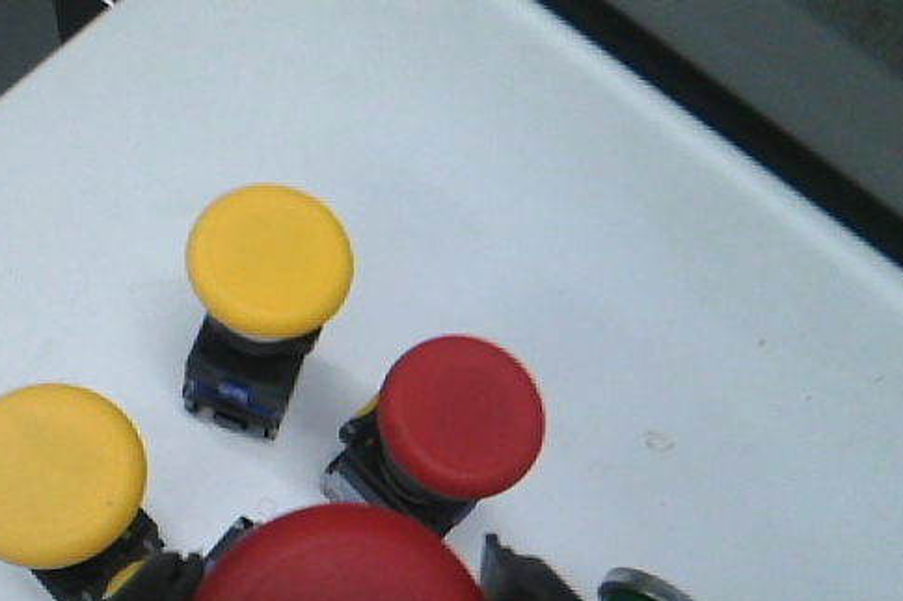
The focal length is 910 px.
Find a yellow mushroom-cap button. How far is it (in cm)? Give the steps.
Pixel: (47, 466)
Endpoints: (48, 384), (48, 568)
Apparent size = 568 − 384 = 184 px
True size ≈ 3.8 cm
Distance from the camera = focal length × true size ÷ apparent size = 910 × 3.8 ÷ 184 = 18.8 cm
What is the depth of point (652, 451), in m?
0.293
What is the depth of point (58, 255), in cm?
28.3
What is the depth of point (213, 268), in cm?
20.7
